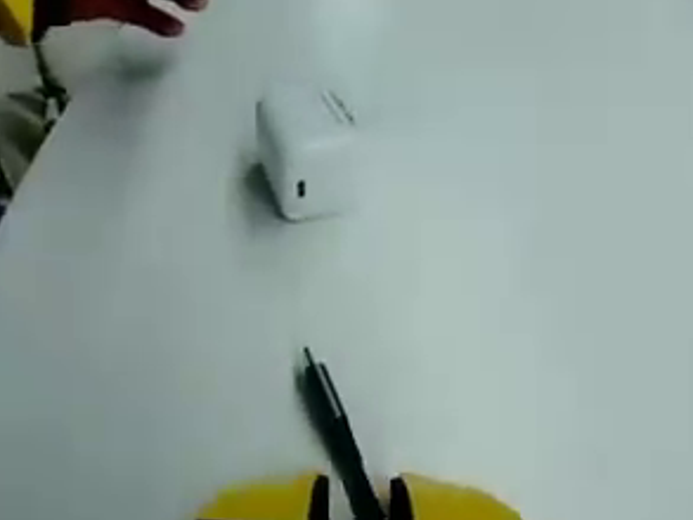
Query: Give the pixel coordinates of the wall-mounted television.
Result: I'd need a view that shows the wall-mounted television, and this one doesn't.
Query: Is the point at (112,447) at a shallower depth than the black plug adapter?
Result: I don't see a black plug adapter.
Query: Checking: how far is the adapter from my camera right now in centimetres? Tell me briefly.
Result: It's about 17.8 cm away.
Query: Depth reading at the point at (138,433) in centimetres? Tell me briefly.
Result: About 13.5 cm.
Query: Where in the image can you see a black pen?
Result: (337,424)
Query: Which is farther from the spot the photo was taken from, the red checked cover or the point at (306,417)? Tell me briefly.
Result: I don't see any red checked cover in this image.
